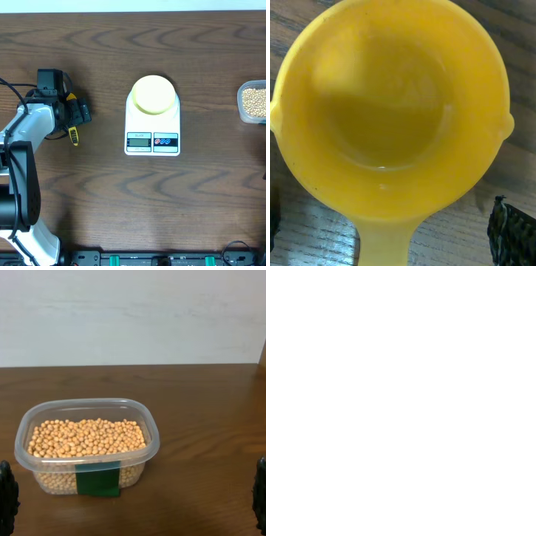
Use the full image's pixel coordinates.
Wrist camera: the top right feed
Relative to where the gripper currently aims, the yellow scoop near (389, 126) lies 0 centimetres right and 3 centimetres up.
